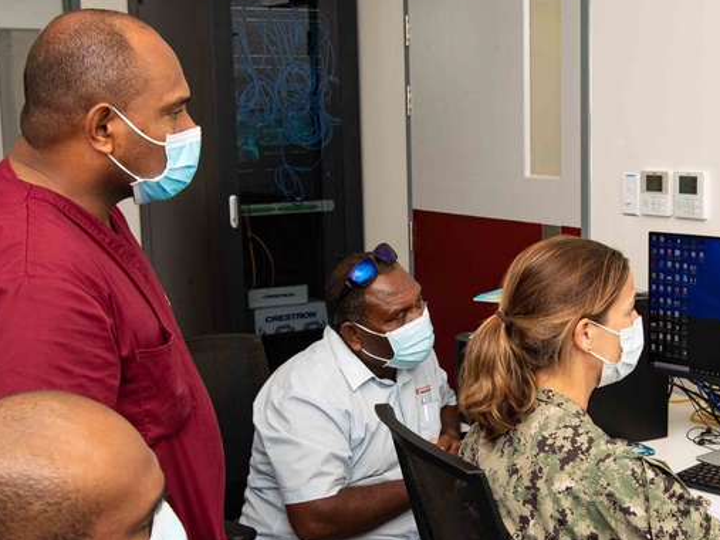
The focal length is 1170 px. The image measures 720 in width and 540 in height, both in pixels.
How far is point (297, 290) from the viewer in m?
4.37

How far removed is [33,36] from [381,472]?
3.01 meters

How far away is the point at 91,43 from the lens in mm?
1685

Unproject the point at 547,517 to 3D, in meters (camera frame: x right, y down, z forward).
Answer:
(0.28, 0.37, 1.70)

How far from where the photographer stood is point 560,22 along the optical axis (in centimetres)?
325

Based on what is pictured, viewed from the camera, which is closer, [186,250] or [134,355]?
[134,355]

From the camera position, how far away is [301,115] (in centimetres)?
424

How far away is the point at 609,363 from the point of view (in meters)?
1.91

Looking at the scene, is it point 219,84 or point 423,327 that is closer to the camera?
point 423,327

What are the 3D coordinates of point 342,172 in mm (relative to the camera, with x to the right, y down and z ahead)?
(-59, -354, 4324)

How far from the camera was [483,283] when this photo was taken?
3674 millimetres

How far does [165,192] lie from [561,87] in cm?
170

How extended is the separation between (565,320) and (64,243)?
761 millimetres

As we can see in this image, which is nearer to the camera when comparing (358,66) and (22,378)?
(22,378)

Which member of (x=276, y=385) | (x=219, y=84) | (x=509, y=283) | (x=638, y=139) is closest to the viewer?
(x=509, y=283)

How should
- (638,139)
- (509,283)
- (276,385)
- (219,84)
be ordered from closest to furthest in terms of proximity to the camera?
(509,283) < (276,385) < (638,139) < (219,84)

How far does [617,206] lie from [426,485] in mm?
1446

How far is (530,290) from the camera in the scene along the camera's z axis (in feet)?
6.12

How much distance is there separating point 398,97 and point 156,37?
2335 mm

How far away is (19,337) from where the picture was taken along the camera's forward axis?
4.92ft

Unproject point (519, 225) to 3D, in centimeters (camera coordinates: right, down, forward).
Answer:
(48, -13, 349)

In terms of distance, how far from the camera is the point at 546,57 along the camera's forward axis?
3.33 metres

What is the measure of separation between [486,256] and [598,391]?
1.13m
